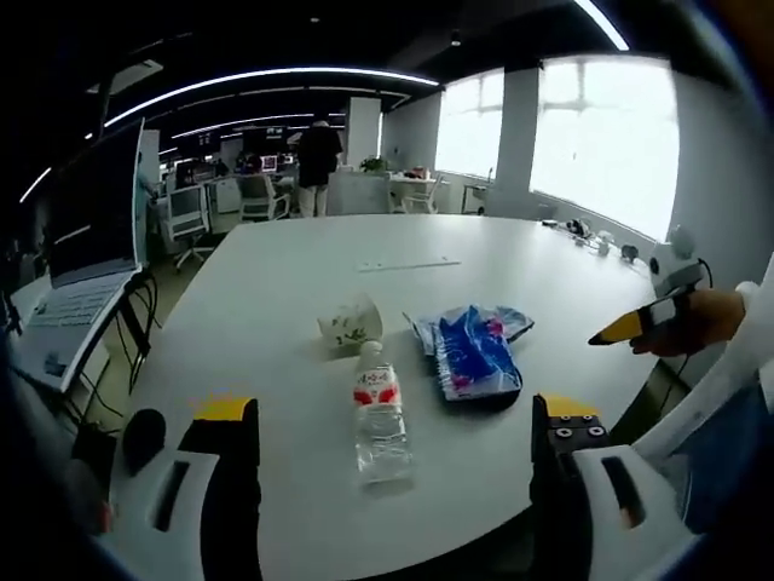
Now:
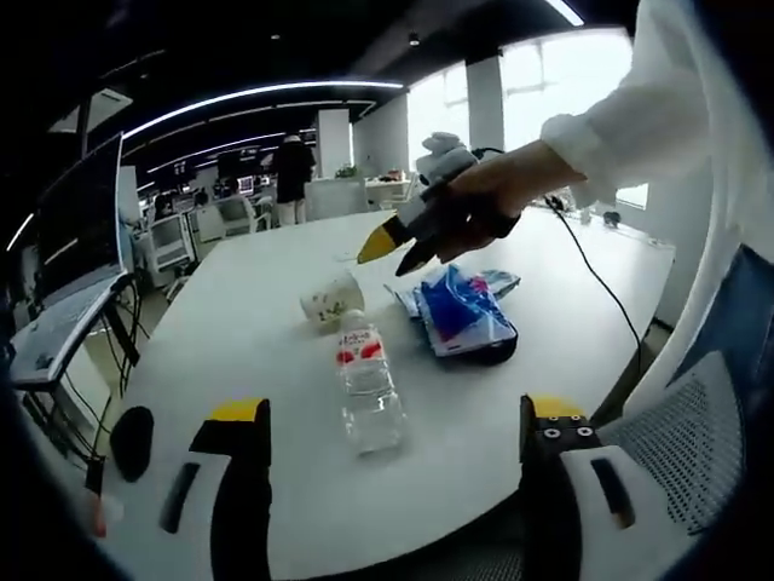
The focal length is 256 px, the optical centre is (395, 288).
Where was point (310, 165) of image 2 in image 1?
[336, 152]
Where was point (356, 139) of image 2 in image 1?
[385, 131]
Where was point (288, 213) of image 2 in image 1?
[308, 198]
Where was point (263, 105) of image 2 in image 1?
[295, 85]
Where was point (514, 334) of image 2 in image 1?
[520, 385]
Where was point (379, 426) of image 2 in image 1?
[387, 463]
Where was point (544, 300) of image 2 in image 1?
[553, 346]
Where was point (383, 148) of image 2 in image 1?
[411, 143]
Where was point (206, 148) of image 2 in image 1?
[233, 120]
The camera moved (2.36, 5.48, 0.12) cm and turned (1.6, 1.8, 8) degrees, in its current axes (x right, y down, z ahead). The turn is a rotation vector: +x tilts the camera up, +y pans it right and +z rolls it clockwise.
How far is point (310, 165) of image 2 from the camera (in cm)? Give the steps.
Same point in image 1: (336, 152)
Lens distortion: too large to triangulate
Estimated depth ~ 247.0 cm
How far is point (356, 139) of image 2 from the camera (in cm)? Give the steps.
Same point in image 1: (385, 131)
Lens distortion: too large to triangulate
Estimated depth ~ 605.4 cm
